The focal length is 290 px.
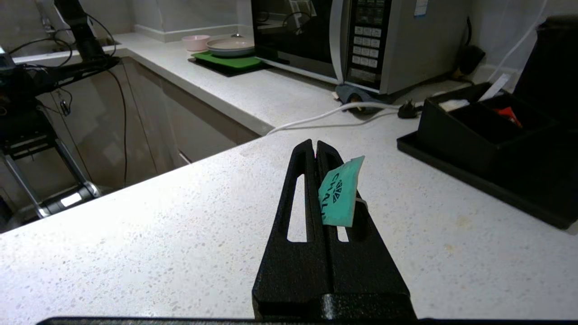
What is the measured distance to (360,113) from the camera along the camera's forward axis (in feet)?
2.032

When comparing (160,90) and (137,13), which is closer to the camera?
(160,90)

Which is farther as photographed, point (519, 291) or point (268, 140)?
point (268, 140)

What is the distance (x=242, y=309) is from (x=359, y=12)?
0.579 m

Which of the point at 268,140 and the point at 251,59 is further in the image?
the point at 251,59

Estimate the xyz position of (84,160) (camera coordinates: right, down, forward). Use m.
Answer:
(-0.977, -0.038, 1.392)

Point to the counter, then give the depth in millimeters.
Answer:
[181,216], 372 millimeters

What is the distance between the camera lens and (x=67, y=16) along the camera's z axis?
103.7 cm

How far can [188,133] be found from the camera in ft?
3.666

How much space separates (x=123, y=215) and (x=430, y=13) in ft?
2.261

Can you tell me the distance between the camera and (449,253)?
1.034 feet

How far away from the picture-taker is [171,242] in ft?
1.102

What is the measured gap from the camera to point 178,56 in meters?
1.126

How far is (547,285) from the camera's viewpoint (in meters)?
0.279

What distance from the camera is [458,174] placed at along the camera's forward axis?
16.39 inches

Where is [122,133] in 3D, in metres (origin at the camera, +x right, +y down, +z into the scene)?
(-0.836, -0.175, 1.461)

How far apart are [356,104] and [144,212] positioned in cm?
40.3

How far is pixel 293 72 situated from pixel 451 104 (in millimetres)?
535
